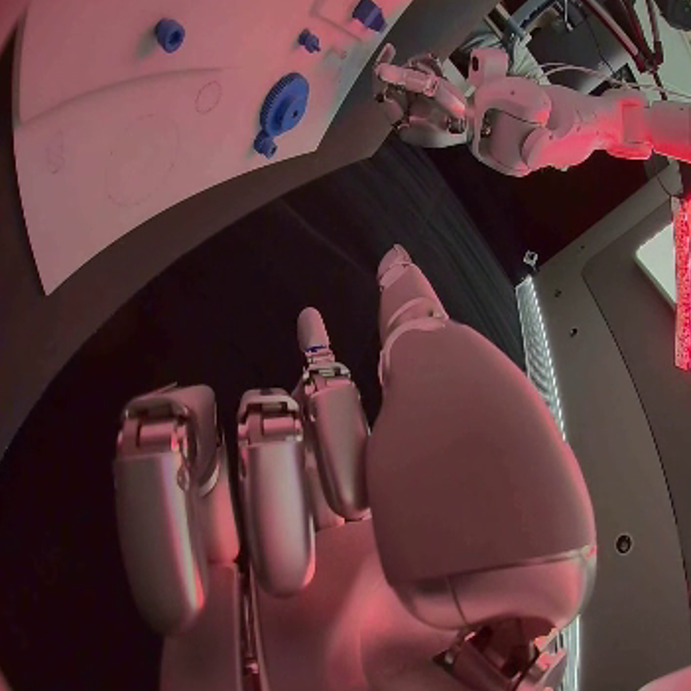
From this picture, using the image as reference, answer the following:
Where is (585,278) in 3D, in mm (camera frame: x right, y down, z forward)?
(2335, -577, 1888)

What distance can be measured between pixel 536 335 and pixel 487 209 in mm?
1222

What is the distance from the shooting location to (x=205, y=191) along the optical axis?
0.262 meters

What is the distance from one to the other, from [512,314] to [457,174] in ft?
4.387

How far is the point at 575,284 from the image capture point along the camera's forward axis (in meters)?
1.989

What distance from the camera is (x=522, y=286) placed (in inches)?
109.26

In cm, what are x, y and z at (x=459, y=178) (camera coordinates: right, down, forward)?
(115.0, -143.0, 240.5)

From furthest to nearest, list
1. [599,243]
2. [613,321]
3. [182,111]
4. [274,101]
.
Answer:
[599,243] → [613,321] → [274,101] → [182,111]

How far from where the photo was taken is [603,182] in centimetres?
172.5

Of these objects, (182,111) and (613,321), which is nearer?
(182,111)

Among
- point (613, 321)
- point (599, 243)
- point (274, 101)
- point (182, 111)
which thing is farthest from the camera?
point (599, 243)

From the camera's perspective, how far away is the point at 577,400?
5.015 feet

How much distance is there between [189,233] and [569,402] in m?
2.393

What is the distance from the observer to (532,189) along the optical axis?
7.118 feet

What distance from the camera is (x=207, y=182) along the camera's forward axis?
0.775 feet

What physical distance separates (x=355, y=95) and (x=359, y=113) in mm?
73

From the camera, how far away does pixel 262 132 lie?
0.247m

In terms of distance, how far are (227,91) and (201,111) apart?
0.025 metres

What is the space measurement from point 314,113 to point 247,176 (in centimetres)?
11.0

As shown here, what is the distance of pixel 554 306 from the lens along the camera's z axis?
217.2 centimetres

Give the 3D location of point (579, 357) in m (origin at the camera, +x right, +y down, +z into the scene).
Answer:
(1.954, 0.056, 1.660)

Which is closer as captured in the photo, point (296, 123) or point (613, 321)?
point (296, 123)

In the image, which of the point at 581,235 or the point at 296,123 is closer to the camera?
the point at 296,123
